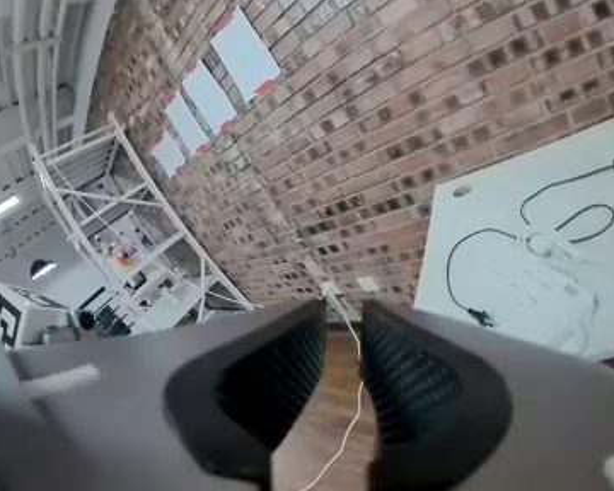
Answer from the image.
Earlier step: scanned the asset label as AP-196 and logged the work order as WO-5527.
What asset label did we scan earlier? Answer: The scanned asset label was AP-196.
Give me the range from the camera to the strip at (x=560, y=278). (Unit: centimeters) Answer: 29.3 cm
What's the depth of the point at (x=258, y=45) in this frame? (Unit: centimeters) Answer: 72.0 cm
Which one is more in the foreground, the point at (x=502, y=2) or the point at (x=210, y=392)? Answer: the point at (x=210, y=392)
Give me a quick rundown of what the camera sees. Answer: The view is tilted, with dark gripper fingers at the bottom and a brick wall with white sheets stuck to it behind. A white tabletop with a power strip and a dark cable is on the right. On the left there's a white metal frame and some cluttered equipment under the ceiling.
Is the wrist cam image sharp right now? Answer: No, it's fairly soft and blurry, especially around the gripper in the foreground.
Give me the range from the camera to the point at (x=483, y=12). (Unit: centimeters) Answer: 37.0 cm
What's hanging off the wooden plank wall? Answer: The wall is brick, not wooden planks; white sheets are stuck to it.
